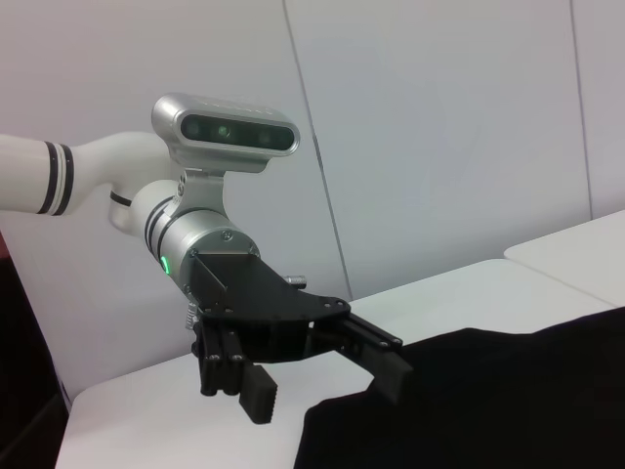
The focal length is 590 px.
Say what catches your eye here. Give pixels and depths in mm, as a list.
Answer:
- shirt (488,400): 513 mm

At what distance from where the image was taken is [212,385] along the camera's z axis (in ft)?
0.916

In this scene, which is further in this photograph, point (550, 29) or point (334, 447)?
point (550, 29)

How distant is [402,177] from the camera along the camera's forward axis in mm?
823

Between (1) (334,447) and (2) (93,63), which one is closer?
(1) (334,447)

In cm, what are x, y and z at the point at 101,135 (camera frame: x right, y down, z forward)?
(-25.9, -12.0, 70.9)

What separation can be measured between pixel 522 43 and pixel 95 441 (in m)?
0.714

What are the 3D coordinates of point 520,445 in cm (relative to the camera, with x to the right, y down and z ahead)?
(15.2, 15.8, 45.1)

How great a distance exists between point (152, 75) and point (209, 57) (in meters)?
0.071

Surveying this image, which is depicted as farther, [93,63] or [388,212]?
[388,212]

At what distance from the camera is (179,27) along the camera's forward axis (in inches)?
27.69

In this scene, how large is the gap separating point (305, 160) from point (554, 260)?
34.7 cm

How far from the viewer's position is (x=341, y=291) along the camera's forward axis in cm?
85.1

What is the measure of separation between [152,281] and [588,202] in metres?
0.641

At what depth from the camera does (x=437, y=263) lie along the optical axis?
2.858 ft

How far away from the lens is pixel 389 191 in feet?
2.706

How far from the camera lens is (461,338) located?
0.625m

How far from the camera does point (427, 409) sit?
519 mm
